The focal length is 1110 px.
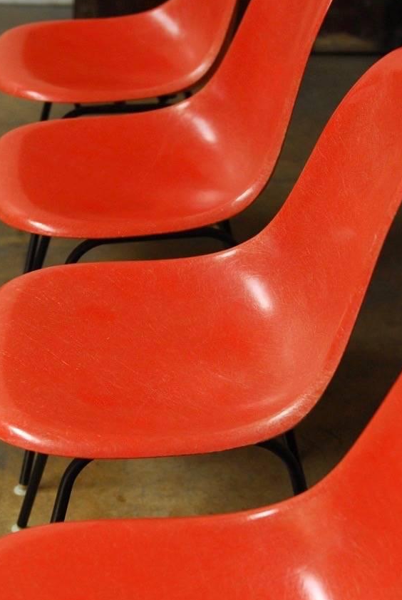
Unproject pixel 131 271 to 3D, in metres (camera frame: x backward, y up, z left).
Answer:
(-1.70, 0.04, 0.11)

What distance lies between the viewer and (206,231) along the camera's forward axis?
6.64ft

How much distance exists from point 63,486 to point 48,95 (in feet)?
4.32

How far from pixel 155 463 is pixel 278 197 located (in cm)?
142

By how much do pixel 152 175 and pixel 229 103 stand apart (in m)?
0.21

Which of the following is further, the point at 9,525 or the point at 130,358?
the point at 9,525

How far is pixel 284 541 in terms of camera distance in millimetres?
1127

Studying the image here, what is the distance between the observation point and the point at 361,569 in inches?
41.2

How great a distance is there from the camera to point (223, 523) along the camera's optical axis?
115 cm

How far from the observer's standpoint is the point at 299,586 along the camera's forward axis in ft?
3.61

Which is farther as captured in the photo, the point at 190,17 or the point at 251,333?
the point at 190,17

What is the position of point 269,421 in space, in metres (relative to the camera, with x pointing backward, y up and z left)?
(-1.35, -0.15, -0.08)

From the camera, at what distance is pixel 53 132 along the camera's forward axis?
2.28 meters

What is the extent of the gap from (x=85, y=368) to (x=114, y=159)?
817mm

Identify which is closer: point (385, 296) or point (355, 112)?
point (355, 112)

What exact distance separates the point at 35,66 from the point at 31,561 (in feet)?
6.25

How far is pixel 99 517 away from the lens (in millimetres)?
2036

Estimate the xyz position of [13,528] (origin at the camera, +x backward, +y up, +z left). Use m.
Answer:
(-1.97, -0.41, 0.34)

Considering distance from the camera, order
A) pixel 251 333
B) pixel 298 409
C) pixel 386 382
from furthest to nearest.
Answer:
1. pixel 386 382
2. pixel 251 333
3. pixel 298 409

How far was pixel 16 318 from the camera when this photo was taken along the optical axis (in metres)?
1.58

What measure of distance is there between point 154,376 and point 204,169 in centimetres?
79

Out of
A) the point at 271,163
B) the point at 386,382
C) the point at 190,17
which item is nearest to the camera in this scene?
the point at 271,163

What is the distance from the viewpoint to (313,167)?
1.55 meters
